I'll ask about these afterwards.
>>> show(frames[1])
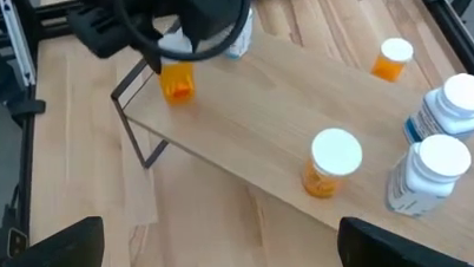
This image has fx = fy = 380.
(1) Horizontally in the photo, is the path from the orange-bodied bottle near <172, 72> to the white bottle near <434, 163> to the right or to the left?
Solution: Right.
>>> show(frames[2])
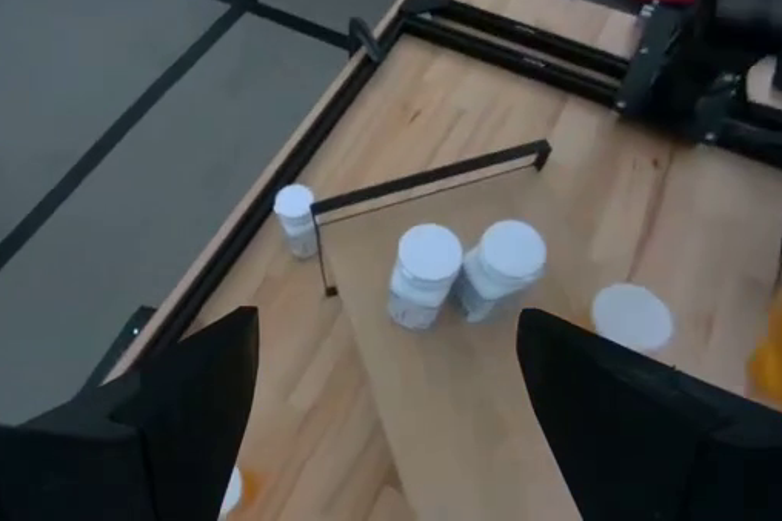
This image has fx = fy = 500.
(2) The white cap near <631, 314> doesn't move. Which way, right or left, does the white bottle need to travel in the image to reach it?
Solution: Right.
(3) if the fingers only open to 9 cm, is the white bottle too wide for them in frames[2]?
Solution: No.
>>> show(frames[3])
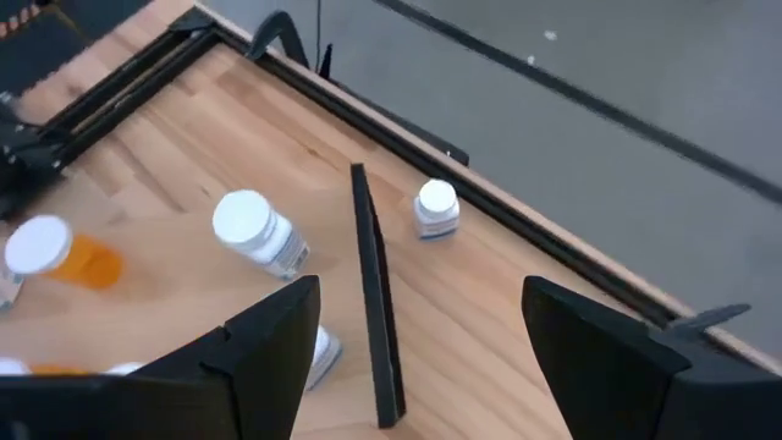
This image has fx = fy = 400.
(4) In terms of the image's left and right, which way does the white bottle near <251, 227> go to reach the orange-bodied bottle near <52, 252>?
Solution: Left.
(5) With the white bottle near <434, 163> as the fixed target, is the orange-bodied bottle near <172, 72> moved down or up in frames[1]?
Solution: Down.
